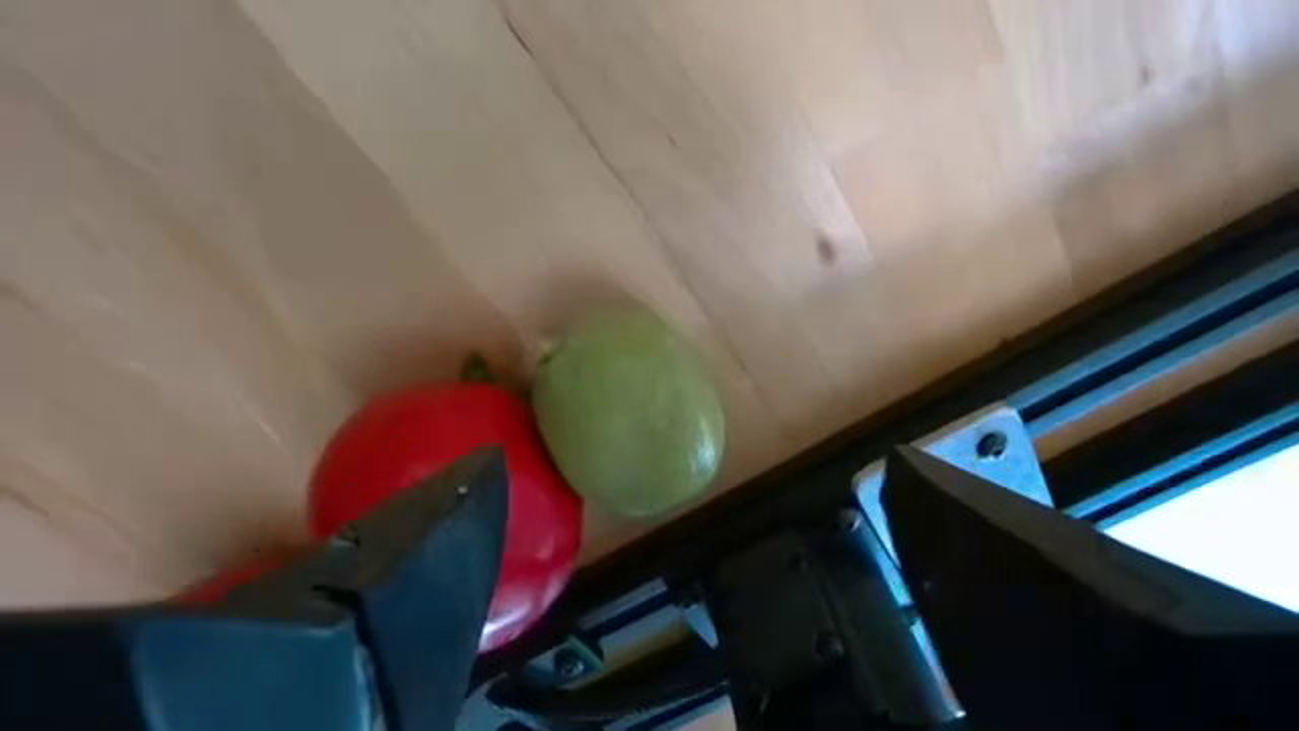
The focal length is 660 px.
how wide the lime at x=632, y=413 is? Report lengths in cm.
4.2
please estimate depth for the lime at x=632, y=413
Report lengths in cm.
15.0
